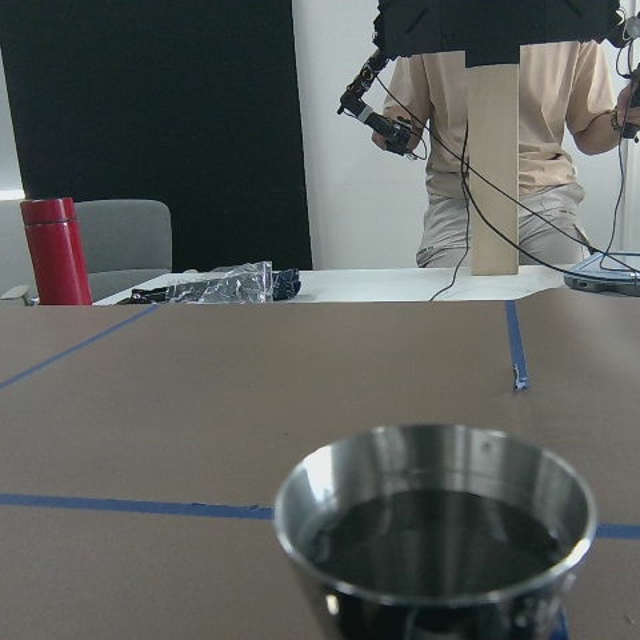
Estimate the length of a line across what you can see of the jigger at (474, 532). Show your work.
Real size ~ 4.7 cm
Opposite edges: (276, 532), (594, 532)
Size in the image = 594 - 276 = 318 px
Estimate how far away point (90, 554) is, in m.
0.277
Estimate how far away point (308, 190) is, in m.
2.555
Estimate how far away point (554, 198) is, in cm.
157.1
